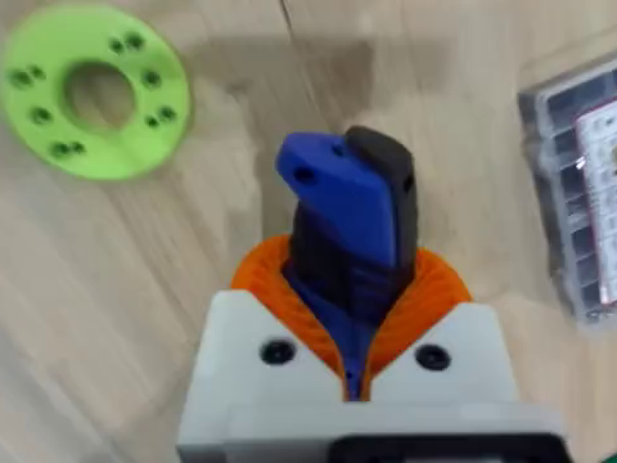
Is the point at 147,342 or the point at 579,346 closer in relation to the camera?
the point at 147,342

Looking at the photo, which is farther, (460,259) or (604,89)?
(460,259)

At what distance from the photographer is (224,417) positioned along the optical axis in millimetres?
121

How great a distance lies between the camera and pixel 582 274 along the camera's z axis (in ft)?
1.047

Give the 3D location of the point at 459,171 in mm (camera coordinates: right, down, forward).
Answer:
(101, -40, 308)

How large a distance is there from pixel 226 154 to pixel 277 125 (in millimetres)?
34

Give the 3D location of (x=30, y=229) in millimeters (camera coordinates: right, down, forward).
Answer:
(-158, -1, 279)

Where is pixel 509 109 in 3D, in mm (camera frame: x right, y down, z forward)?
(131, -79, 297)

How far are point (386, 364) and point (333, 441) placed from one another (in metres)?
0.036

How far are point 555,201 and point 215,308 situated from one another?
24.2cm

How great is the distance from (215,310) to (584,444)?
1.487ft

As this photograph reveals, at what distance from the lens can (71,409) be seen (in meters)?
0.331

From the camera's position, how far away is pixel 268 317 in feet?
0.495

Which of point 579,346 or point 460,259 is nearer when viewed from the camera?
point 460,259

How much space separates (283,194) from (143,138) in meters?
0.087

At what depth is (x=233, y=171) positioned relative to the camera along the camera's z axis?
28.4 cm

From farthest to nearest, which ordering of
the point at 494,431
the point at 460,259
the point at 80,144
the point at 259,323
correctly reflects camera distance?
the point at 460,259 > the point at 80,144 > the point at 259,323 > the point at 494,431

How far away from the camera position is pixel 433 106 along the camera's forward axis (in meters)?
0.289

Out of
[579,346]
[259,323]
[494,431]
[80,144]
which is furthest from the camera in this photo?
[579,346]

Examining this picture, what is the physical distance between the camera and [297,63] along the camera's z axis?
26.7 centimetres

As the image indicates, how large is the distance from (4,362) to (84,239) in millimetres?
99

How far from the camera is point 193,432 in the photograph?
0.117 m

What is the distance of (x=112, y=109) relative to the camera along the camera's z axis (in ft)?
0.849
